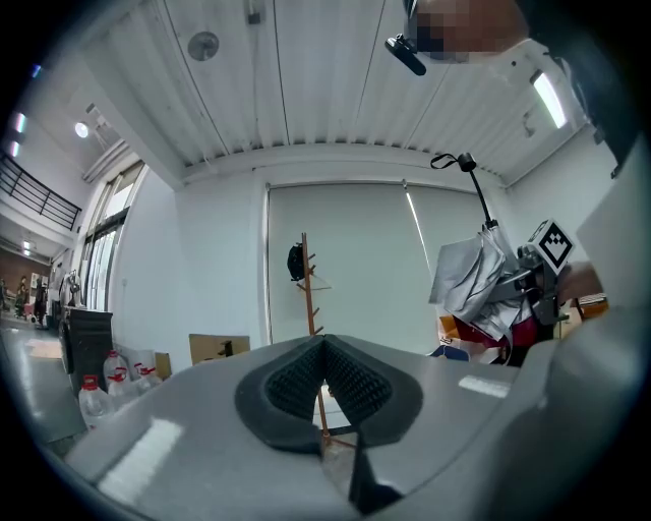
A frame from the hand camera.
> The surface at x=355, y=278 vs the surface at x=230, y=322: how much deeper into the scene is the first?
A: 0.38 meters
B: 0.54 meters
A
> Tell me how far into the scene the surface at x=342, y=131 sits, measured from the camera.
A: 0.93 meters
B: 2.31 meters
C: 1.47 meters
D: 0.59 meters
C
> What's the range from the camera to the surface at x=408, y=195?
A: 3.78 meters
B: 1.83 meters
B
> In this picture, how far from the camera is the surface at x=248, y=220?
A: 0.23 meters
B: 1.36 meters
C: 0.75 meters
D: 0.42 meters
B
> How far apart are the surface at x=267, y=187 and the surface at x=355, y=278 in real space, point to point?
A: 1.45 meters
B: 2.83 meters
A
> The surface at x=267, y=187 vs the surface at x=275, y=266: is the first one nearer the camera?
A: Yes
B: No
B
